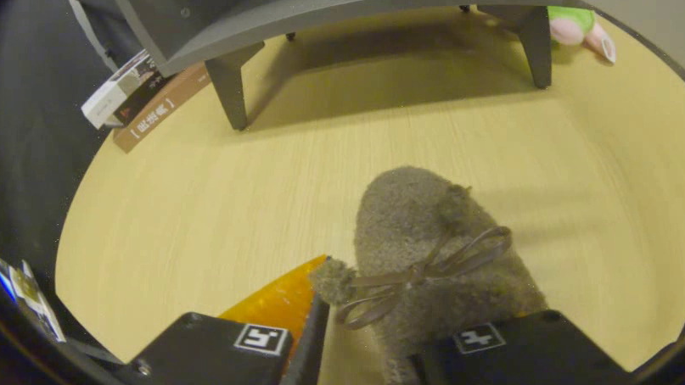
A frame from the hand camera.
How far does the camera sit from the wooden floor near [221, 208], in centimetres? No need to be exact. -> Estimated at 24 centimetres.
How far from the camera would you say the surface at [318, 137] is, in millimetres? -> Approximately 263 millimetres.
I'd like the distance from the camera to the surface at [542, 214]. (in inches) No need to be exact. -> The depth is 6 inches.
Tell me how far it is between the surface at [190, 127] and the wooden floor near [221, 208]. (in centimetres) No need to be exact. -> I get 20 centimetres.
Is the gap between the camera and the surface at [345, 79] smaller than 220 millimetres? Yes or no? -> No.
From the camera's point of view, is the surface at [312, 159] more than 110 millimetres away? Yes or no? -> Yes.
